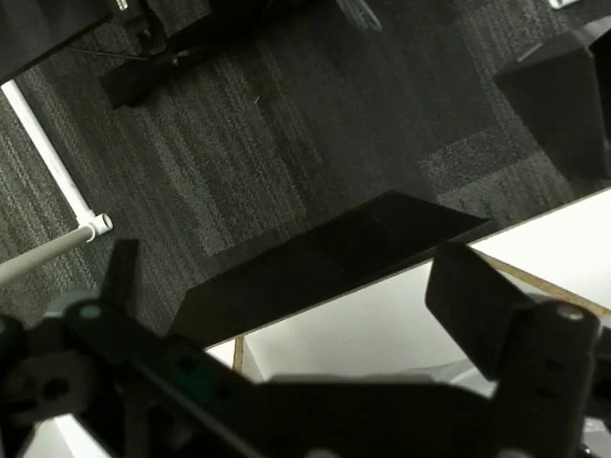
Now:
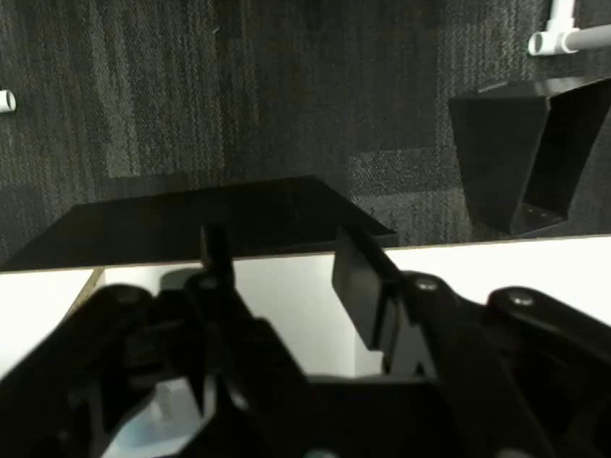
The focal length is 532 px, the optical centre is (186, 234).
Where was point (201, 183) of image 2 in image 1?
[291, 233]
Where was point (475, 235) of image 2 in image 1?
[576, 190]
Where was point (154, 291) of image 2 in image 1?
[294, 341]
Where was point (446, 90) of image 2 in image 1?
[486, 70]
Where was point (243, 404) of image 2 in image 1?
on the gripper
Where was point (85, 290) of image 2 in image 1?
[237, 358]
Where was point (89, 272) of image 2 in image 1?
[232, 342]
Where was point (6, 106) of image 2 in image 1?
[105, 226]
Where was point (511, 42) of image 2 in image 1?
[531, 5]
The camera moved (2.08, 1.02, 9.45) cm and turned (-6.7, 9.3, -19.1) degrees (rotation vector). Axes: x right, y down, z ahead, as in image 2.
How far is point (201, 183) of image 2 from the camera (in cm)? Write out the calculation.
In image 1: (291, 233)
Lens distortion: small
Corrected for the turn = (291, 233) rotated by (6.7, -9.3, 19.1) degrees = (210, 192)
Shift in x = 210 - 201 = 9 px, too small to triangulate
Depth: about 107.9 cm
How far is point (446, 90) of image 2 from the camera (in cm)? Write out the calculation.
In image 1: (486, 70)
Lens distortion: small
Corrected for the turn = (486, 70) rotated by (6.7, -9.3, 19.1) degrees = (433, 107)
Shift in y = 107 - 90 = 17 px
Pixels from centre = 107 - 234 = -127 px
Depth = (focal length * move down - pixels from centre * move ahead) / shift = (532 * 1.02 - (-127) * 9.45) / 17 = (542.64 - (-1200.15)) / 17 = 1742.79 / 17 = 102.5 cm
